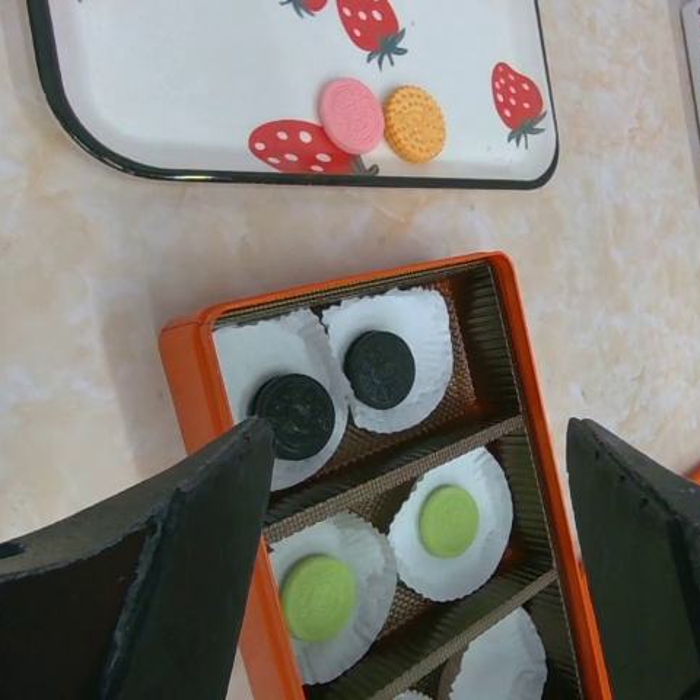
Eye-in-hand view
the strawberry-printed tray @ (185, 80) left or right of hand = left
fingertips to the orange cookie @ (413, 110) along approach axis (centimeters) = 29.8
fingertip-to-white paper cup @ (280, 346) distance (centimeters) = 20.2
lateral correction for the pink cookie @ (353, 120) = left
the pink cookie @ (353, 120) approach depth from the fingertips (centimeters) = 27.0
the green cookie @ (446, 524) L-R distance from jaws (centimeters) = right: 1.8
